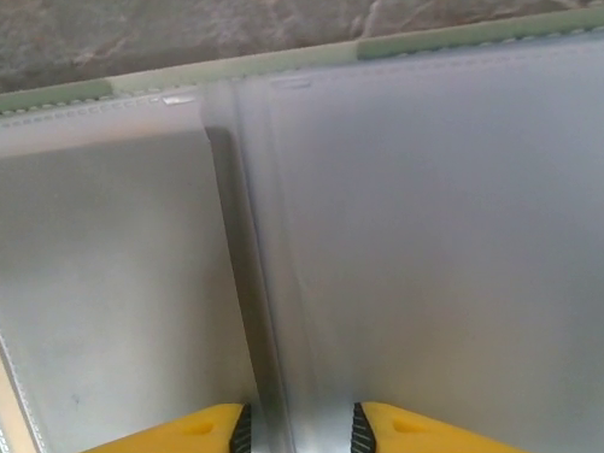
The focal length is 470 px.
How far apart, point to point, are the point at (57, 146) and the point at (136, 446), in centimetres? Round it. 6 cm.
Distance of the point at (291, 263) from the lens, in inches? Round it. 3 in.
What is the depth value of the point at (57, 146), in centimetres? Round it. 9 cm.
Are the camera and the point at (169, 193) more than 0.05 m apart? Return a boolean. True
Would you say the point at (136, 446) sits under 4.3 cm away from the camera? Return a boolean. False
